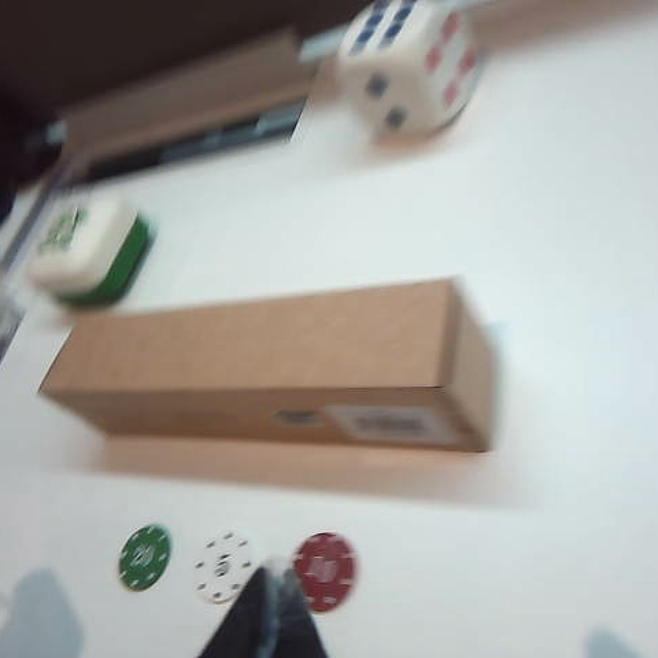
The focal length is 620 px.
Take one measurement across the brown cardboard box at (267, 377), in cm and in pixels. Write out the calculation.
Physical size ≈ 8.6 cm
Opposite edges: (265, 439), (271, 299)
Apparent size = √((271 − 265)² + (439 − 299)²) = 140 px
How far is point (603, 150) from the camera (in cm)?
40.9
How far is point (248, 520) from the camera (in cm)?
36.7
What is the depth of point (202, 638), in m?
0.337
